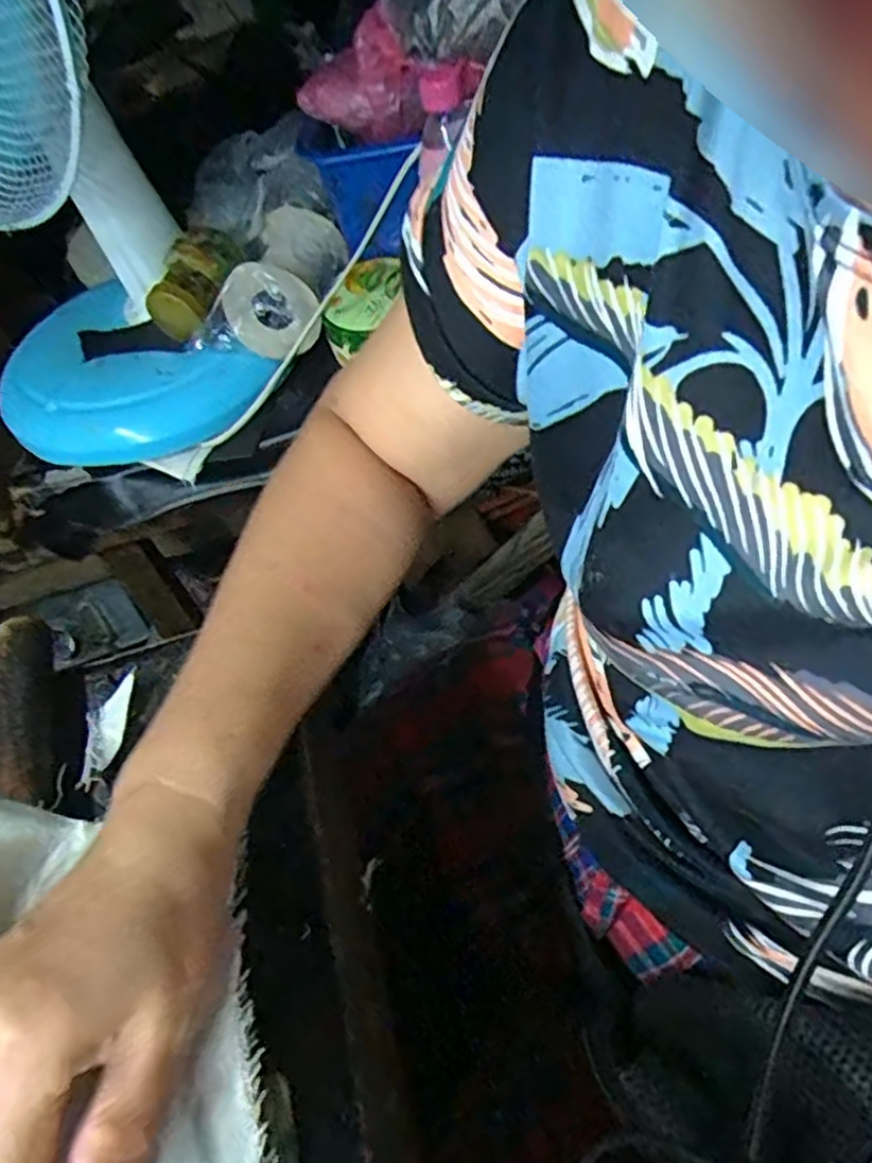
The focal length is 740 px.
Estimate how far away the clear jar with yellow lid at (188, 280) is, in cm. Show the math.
Opposite edges: (221, 234), (162, 332)
Actual span ≈ 10.3 cm
Span in the image = √((221 - 162)² + (332 - 234)²) = 114 px
Depth = focal length · actual span / span in the image = 740 · 10.3 / 114 = 66.9 cm
